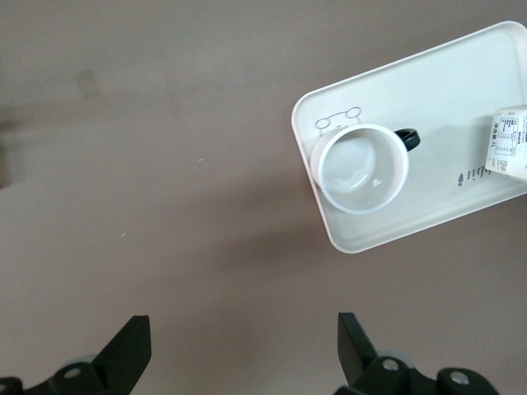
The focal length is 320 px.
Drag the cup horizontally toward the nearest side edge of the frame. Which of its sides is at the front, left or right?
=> right
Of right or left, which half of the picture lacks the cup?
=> left
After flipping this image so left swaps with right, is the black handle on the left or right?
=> left
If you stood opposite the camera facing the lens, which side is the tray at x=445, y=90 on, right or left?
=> left
